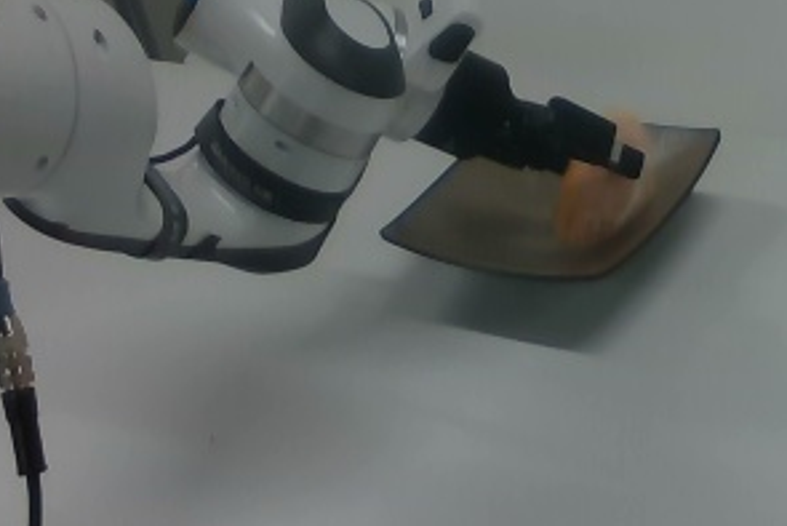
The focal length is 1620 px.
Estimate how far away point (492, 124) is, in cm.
114.3
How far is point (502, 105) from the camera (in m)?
1.15
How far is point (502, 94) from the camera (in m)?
1.15
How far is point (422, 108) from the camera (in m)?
1.11
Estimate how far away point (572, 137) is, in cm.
114.1
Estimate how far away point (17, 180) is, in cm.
77.6
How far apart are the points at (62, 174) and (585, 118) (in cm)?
44.4
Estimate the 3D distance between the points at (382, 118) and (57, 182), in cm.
25.8
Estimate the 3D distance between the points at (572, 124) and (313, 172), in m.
0.22
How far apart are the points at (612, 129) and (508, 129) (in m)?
0.07
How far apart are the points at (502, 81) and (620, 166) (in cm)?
11.3
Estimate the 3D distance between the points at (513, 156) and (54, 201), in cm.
44.5
